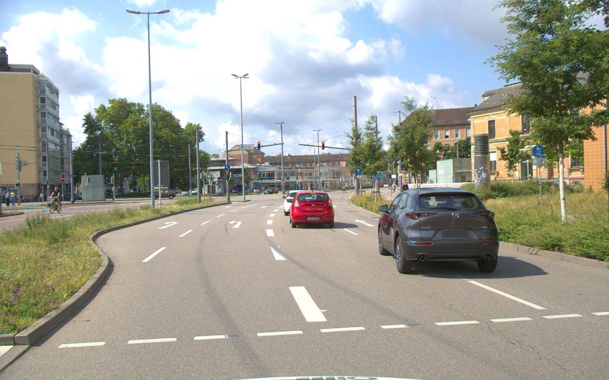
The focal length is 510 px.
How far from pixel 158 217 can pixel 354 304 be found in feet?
73.3

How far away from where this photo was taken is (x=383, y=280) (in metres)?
8.65

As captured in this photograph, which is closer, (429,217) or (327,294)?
(327,294)

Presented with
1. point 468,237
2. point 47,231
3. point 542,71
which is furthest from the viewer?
point 47,231

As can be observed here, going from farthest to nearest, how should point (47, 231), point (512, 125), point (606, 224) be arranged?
point (512, 125)
point (47, 231)
point (606, 224)

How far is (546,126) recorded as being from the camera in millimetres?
11567

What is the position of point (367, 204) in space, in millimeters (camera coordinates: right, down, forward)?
(4088, 1166, 36101)

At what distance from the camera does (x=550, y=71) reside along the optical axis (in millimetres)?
11542

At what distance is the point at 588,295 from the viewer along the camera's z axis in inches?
286

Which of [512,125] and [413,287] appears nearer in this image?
[413,287]

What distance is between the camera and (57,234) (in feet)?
48.2

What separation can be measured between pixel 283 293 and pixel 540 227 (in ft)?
23.7

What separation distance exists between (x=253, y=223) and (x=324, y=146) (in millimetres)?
32671

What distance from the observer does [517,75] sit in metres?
12.0

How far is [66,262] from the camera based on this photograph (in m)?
9.63

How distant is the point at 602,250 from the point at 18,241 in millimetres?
15084

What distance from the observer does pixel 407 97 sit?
931 inches

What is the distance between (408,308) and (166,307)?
318 cm

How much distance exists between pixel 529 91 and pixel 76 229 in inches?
596

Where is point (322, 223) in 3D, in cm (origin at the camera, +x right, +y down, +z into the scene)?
(51, 140, 2086)

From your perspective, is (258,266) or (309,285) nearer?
(309,285)

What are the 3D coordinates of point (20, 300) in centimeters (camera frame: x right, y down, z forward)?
(-350, 131, 620)

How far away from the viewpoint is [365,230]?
19.4 metres
